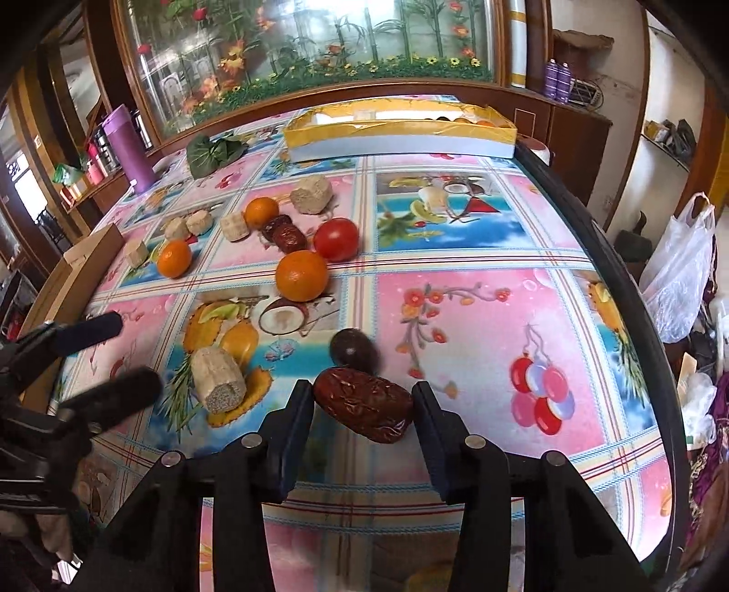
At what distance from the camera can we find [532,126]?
903 mm

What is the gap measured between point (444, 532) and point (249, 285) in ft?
0.636

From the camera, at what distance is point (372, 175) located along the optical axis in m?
0.268

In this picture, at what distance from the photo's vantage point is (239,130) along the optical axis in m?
0.484

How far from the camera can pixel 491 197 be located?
226 millimetres

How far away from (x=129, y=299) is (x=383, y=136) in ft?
1.085

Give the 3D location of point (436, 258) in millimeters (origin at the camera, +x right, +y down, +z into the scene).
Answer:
(52, -39, 185)

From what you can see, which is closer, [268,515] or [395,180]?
[268,515]

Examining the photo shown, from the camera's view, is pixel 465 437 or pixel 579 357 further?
pixel 579 357

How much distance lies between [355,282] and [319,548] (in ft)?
0.503

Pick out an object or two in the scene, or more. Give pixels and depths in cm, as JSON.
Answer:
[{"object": "yellow-rimmed box", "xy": [401, 132], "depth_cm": 27.1}, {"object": "red date", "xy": [365, 405], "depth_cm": 10.1}, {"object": "tomato", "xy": [336, 239], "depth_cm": 17.8}]

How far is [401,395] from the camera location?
0.348ft

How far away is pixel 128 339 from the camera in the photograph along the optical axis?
0.594 feet

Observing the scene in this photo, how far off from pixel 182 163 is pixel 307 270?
580 mm

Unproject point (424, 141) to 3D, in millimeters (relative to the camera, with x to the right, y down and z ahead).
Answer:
(76, -204, 278)

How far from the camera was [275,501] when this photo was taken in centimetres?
6.4

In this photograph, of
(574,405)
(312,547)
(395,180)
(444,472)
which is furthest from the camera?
(395,180)

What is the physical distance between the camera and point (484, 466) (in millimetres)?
64
